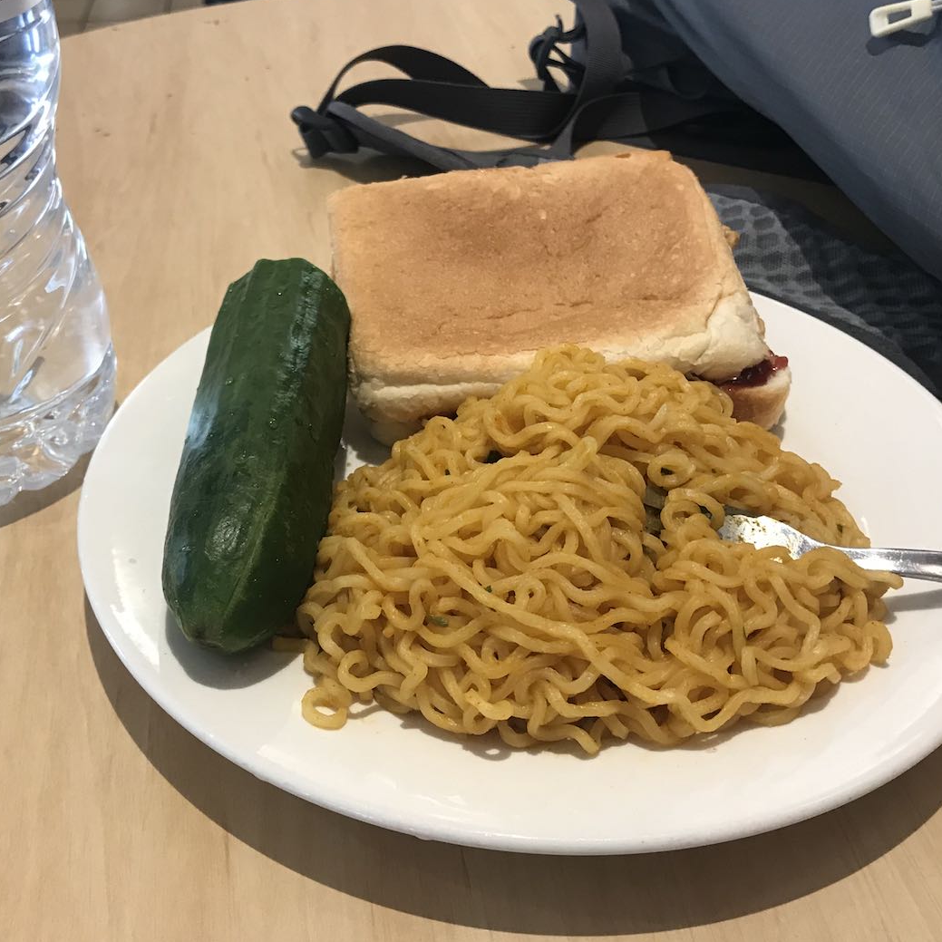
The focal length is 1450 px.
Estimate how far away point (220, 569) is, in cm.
32.8
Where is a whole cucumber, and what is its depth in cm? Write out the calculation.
Position in the image: (258, 456)
Endpoints: (220, 647), (298, 258)
Span in pixels = √((298 − 220)² + (647 − 258)²) = 397 px
Actual span ≈ 9.8 cm
Depth = focal length × actual span ÷ span in pixels = 1450 × 9.8 ÷ 397 = 35.8 cm
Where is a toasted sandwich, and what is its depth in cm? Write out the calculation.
Position in the image: (542, 283)
Endpoints: (338, 283), (742, 283)
Span in pixels = 742 − 338 = 404 px
Actual span ≈ 12.6 cm
Depth = focal length × actual span ÷ span in pixels = 1450 × 12.6 ÷ 404 = 45.2 cm
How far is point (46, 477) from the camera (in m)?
0.43
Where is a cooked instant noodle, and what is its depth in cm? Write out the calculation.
Position in the image: (586, 568)
Endpoints: (316, 577), (895, 577)
Span in pixels = 895 − 316 = 579 px
Actual span ≈ 13.9 cm
Depth = focal length × actual span ÷ span in pixels = 1450 × 13.9 ÷ 579 = 34.8 cm
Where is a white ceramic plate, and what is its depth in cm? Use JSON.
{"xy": [615, 785], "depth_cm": 31.1}
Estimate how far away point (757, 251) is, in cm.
52.6
